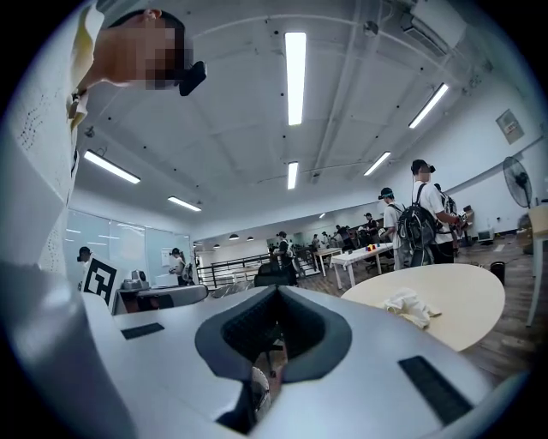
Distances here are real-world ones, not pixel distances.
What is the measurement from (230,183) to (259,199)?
4.980 ft

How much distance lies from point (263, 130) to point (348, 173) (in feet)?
14.887

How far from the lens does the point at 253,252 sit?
658.2cm

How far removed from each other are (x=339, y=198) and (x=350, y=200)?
0.582 m

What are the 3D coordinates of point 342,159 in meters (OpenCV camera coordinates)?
(2.545, -2.457, 4.275)

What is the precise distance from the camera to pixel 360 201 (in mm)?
5616

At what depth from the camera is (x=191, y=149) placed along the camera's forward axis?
3.025 metres

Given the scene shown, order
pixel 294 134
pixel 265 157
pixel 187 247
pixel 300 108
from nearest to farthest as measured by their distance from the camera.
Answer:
pixel 300 108, pixel 294 134, pixel 265 157, pixel 187 247

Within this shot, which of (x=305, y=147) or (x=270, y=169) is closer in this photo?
(x=305, y=147)

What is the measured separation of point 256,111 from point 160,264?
18.219ft

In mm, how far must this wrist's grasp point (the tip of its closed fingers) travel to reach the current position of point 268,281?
1938

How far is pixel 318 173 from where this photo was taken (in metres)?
3.804

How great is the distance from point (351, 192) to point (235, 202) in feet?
18.635

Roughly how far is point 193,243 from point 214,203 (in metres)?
2.231

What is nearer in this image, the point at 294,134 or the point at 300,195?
the point at 294,134

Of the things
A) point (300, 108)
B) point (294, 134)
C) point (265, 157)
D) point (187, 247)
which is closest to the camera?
point (300, 108)

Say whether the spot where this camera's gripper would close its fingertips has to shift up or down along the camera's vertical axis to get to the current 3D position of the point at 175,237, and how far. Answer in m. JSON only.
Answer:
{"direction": "down", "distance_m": 0.506}

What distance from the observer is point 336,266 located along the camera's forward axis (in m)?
3.094

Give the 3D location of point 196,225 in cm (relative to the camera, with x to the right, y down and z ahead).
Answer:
(-401.4, 6.1, 602.6)

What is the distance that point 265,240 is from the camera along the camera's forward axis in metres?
6.584

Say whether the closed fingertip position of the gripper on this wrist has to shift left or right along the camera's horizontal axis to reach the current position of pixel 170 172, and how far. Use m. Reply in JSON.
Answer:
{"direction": "left", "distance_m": 3.437}

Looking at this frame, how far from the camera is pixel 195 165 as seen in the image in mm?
3687

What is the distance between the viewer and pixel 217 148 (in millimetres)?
3285

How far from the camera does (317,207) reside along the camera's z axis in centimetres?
576.8

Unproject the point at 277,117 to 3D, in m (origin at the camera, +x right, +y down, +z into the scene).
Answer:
(0.072, -2.600, 2.649)

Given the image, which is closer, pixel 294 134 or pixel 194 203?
pixel 294 134

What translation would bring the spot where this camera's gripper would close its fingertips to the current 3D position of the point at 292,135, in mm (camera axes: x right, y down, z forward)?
(505, -2554, 3134)
